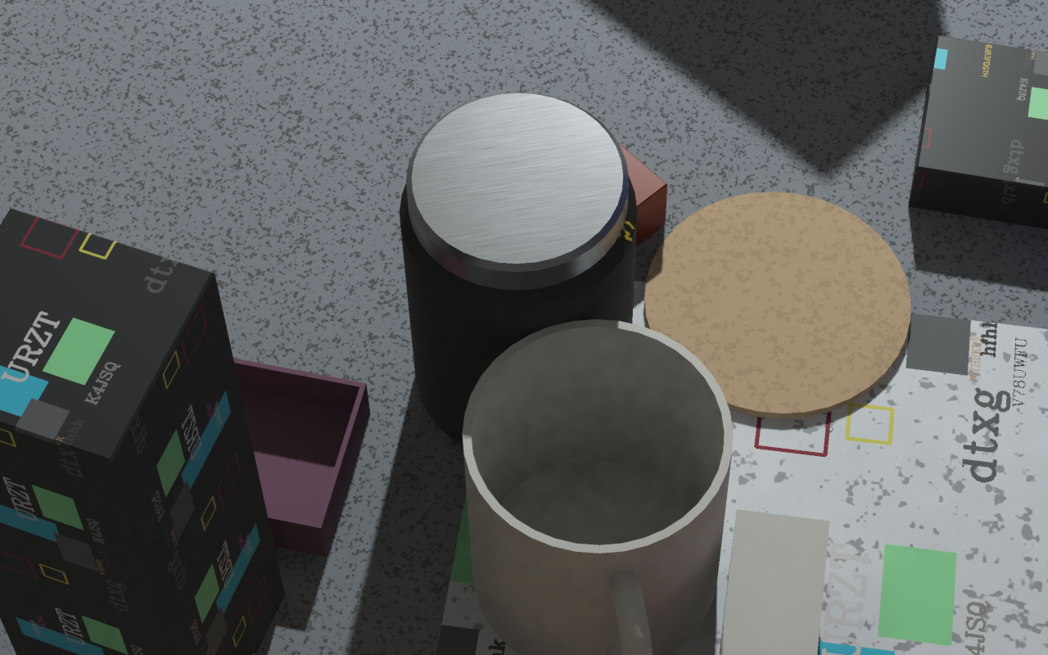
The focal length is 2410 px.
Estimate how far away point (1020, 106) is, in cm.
96.9
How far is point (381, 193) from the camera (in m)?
0.98
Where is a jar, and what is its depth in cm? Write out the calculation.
Pixel: (510, 237)
Edges: (405, 276), (635, 254)
Size in pixels = √((635 − 405)² + (276 − 254)²) = 231 px
Real size ≈ 8.1 cm
Depth = focal length × real size / size in pixels = 2410 × 8.1 / 231 = 84.5 cm
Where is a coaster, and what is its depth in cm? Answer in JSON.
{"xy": [781, 302], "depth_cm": 94.6}
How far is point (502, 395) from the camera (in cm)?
83.9
